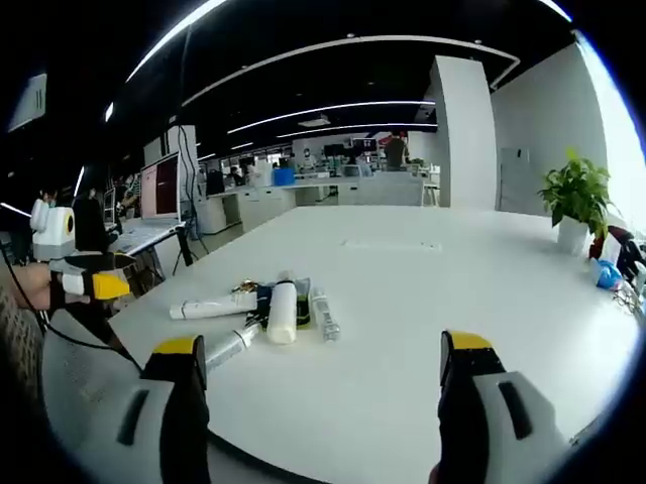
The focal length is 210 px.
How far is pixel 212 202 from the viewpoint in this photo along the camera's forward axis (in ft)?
10.94

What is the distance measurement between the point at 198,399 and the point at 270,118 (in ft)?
17.82

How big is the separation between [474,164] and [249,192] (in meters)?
3.08

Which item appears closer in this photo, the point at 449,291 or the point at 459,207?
the point at 449,291

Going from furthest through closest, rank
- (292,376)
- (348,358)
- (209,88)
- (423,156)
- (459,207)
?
1. (423,156)
2. (209,88)
3. (459,207)
4. (348,358)
5. (292,376)

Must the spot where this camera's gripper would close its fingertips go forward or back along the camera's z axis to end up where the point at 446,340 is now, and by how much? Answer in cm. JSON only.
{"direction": "back", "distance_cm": 4.3}

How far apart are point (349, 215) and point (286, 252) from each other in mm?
449

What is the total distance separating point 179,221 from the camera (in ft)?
1.84

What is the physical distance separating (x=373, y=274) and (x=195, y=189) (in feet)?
12.59

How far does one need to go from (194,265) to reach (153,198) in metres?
0.33

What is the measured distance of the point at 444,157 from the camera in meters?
2.31

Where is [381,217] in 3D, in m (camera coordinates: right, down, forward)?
(0.265, -0.106, 0.914)

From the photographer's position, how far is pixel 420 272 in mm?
441

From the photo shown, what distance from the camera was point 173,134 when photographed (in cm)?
327.3

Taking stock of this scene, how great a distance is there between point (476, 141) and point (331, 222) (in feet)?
7.85

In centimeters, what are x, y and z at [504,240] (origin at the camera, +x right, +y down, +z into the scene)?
(62.9, -0.2, 53.0)

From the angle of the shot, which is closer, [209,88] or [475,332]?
[475,332]

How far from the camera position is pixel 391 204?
128.7 centimetres

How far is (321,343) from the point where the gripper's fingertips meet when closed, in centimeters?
18.6

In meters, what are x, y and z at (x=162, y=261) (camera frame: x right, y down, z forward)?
(-1.570, 0.203, 1.659)

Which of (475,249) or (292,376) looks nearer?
(292,376)

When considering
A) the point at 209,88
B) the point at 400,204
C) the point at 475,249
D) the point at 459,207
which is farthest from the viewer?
the point at 209,88

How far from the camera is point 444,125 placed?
2.07 metres

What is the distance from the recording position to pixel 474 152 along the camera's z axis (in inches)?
76.39

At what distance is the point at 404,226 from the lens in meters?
0.77

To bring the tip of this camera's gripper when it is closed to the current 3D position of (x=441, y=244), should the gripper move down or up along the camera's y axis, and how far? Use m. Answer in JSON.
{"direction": "up", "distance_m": 0.045}

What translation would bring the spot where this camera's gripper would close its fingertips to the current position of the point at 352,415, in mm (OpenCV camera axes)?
(23, 135, 43)
